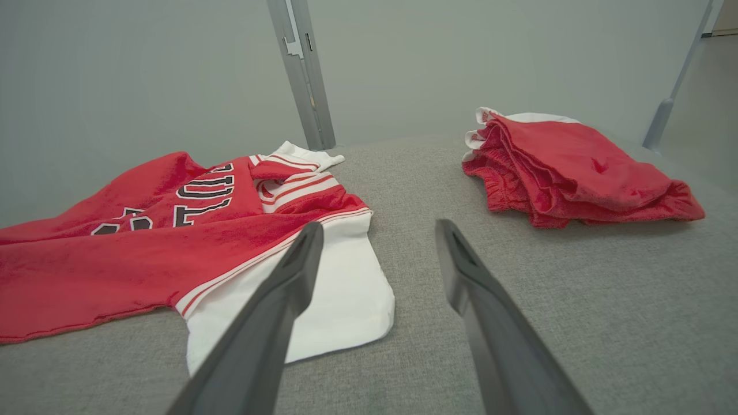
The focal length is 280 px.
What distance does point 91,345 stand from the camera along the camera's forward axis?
0.20m

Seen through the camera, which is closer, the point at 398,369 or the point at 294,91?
the point at 398,369

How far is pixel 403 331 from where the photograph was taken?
181mm

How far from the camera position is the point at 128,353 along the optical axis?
0.19m

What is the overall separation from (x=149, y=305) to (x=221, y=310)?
0.203 ft

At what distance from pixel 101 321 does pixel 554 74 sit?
37.08 inches

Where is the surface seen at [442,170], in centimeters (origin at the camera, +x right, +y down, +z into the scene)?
(8.7, -4.2, 33.0)

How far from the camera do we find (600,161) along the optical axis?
24.9 centimetres

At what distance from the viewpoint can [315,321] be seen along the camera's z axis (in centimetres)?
19.0

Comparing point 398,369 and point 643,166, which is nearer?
point 398,369

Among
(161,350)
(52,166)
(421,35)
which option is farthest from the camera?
(52,166)

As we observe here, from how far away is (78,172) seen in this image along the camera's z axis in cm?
73.2

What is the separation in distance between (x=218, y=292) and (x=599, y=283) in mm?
274

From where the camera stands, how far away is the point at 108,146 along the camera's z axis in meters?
0.70

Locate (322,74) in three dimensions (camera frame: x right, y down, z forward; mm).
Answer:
(-108, -311, 666)

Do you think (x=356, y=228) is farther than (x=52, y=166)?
No

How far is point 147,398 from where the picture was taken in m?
0.17

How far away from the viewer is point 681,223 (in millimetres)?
227

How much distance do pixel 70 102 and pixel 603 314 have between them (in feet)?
3.35

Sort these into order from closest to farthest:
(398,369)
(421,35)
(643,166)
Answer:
(398,369) → (643,166) → (421,35)

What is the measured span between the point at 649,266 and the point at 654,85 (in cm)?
87.5

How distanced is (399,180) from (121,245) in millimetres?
275

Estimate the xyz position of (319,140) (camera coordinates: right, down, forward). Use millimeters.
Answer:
(-130, -176, 757)
